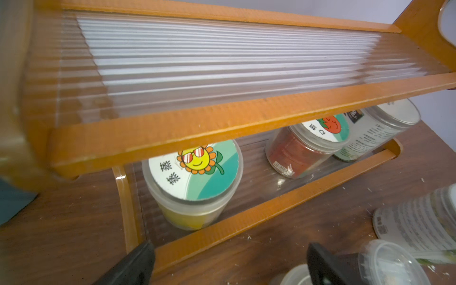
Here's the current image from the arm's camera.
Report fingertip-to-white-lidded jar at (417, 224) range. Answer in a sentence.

The straight-line distance between the gripper tips and the white-lidded jar at (417, 224) is 276 mm.

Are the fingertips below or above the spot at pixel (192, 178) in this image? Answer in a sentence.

The fingertips appear below the spot at pixel (192, 178) in the image.

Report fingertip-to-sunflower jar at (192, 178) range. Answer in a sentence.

The straight-line distance between the gripper tips and the sunflower jar at (192, 178) is 54 mm.

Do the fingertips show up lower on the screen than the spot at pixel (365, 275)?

No.

